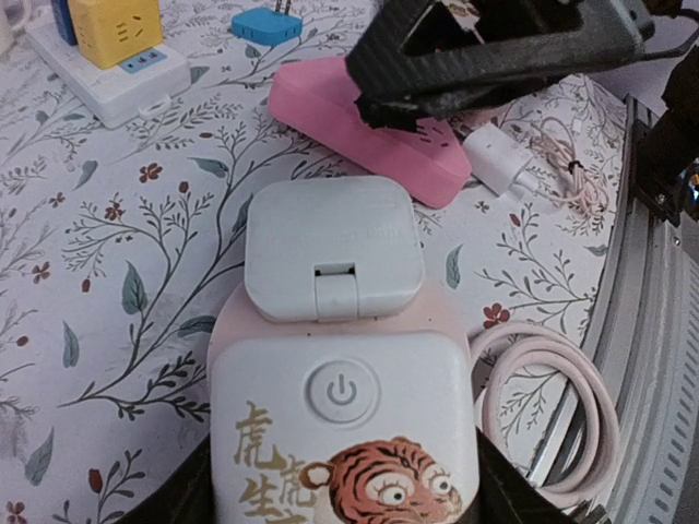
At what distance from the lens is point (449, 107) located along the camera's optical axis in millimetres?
92

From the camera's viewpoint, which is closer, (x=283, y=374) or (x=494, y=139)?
(x=283, y=374)

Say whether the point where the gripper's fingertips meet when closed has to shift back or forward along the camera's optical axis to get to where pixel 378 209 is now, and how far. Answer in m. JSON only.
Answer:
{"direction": "forward", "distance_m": 0.047}

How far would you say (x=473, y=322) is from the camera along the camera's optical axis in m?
0.19

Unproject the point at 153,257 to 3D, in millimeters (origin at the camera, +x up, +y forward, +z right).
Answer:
(0, 182, -103)

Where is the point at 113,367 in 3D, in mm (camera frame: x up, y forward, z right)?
(-52, 148, -111)

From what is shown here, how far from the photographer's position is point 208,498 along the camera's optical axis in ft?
0.20

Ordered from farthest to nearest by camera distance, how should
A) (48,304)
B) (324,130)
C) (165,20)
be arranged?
(165,20)
(324,130)
(48,304)

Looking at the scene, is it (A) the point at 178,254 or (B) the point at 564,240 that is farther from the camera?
(B) the point at 564,240

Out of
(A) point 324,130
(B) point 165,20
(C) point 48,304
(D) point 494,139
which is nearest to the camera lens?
(C) point 48,304

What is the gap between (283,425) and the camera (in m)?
0.07

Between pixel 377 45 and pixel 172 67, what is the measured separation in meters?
0.22

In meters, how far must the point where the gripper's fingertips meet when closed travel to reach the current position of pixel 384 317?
0.05

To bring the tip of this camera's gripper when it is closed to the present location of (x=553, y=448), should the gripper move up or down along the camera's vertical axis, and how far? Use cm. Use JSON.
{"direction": "down", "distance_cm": 4.7}

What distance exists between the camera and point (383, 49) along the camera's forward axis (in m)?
0.09

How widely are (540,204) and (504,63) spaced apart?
201mm

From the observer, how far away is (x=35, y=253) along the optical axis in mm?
169

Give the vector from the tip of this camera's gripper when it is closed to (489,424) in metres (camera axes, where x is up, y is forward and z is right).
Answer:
(-0.022, 0.052, 0.063)

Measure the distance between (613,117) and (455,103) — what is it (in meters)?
0.45

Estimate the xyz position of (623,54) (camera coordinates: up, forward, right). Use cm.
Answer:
(5.1, 6.6, 7.0)

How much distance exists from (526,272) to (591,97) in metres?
0.35

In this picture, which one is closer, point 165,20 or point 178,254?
point 178,254

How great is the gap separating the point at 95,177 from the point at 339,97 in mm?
166

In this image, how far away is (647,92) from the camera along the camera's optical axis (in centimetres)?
42.8

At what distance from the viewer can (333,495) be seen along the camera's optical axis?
0.06 m

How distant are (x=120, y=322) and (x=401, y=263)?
13.8cm

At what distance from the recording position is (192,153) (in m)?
0.23
